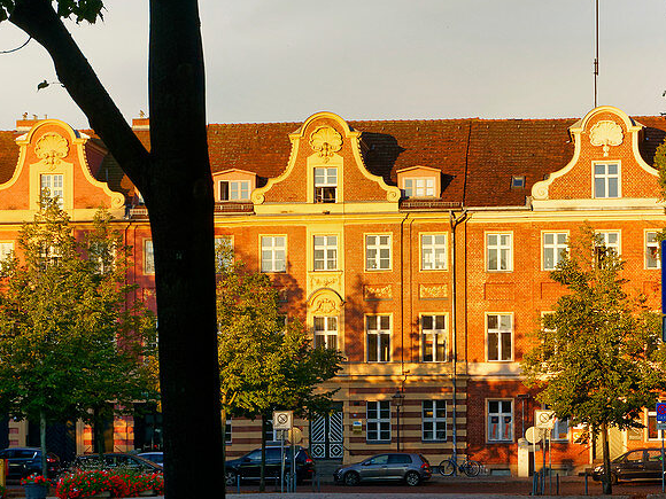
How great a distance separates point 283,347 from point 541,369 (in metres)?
9.48

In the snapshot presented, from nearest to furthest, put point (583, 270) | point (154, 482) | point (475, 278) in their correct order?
point (154, 482) < point (583, 270) < point (475, 278)

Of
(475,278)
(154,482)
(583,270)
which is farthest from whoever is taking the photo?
(475,278)

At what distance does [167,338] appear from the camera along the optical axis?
8013 mm

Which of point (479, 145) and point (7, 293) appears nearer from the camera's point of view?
point (7, 293)

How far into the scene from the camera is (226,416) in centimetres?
5565

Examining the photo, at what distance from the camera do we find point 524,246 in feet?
203

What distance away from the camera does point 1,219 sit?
64434 mm

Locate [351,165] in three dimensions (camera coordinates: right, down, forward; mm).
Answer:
(823, -3639, 62796)

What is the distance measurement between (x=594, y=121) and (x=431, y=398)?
44.6 feet

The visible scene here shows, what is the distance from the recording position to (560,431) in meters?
59.9

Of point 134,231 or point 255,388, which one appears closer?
point 255,388

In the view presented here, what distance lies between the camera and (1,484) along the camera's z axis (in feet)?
141

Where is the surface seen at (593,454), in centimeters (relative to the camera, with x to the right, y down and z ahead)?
(1066, 842, 5954)

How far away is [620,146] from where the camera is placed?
6063 cm

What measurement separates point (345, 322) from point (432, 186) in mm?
7082

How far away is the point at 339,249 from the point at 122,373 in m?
12.2

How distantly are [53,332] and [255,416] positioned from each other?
801 centimetres

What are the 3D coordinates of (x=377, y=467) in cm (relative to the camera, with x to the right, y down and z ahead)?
(164, 806, 5379)

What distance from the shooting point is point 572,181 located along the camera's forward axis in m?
61.2

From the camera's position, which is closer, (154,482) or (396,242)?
(154,482)

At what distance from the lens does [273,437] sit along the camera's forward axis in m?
59.7

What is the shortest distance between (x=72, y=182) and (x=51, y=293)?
10513 millimetres
